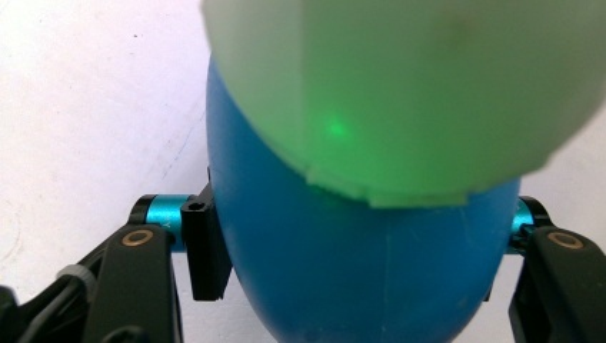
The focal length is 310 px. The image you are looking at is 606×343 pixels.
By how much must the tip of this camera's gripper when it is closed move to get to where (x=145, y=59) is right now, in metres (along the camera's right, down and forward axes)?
(-0.125, -0.090, 0.112)

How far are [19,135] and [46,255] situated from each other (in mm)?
89

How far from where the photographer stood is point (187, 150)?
0.22 meters

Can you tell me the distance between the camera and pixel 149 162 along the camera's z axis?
0.707ft

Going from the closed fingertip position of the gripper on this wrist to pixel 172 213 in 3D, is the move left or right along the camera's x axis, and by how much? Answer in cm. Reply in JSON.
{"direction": "left", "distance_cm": 4.7}

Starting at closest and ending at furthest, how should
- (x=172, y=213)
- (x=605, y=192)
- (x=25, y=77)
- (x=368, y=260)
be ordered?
(x=368, y=260), (x=172, y=213), (x=605, y=192), (x=25, y=77)

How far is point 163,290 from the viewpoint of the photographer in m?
0.06

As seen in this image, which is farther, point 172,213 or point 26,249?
point 26,249

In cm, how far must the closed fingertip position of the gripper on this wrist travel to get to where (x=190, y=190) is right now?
13.1

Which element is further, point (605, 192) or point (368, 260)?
point (605, 192)

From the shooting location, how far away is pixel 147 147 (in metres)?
0.22

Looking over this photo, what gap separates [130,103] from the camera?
0.22 meters

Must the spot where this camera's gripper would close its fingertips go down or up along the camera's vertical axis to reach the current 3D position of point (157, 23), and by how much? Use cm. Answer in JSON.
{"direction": "up", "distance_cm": 11.7}

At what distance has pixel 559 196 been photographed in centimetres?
20.4

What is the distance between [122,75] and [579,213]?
32.9cm

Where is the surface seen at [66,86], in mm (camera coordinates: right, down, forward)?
(-173, -62, 225)

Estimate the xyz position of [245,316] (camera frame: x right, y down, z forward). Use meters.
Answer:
(-0.038, 0.094, 0.200)

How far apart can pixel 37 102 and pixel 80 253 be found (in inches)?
4.54

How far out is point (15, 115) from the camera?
0.733 ft

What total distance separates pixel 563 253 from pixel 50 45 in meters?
0.32

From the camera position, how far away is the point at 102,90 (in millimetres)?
223

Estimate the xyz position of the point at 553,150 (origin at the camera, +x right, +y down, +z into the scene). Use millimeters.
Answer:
(168, -14, 206)

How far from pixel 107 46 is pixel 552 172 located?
0.33m

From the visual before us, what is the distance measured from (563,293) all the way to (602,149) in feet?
0.70

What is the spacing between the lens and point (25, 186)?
0.22m

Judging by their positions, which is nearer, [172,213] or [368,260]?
[368,260]

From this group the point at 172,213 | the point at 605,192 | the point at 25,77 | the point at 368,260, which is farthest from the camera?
the point at 25,77
